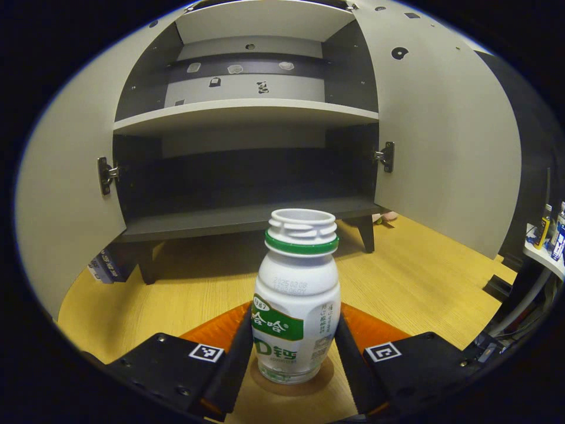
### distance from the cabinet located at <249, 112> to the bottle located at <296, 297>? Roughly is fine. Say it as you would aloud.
Eleven inches

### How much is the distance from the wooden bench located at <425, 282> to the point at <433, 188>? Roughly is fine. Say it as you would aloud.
Eight inches

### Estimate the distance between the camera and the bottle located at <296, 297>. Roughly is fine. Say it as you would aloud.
Three inches

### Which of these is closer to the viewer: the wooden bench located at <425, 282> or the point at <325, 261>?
The point at <325, 261>

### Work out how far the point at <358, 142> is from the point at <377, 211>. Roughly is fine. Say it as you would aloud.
Six inches

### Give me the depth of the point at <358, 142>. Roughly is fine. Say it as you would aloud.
Thirteen inches

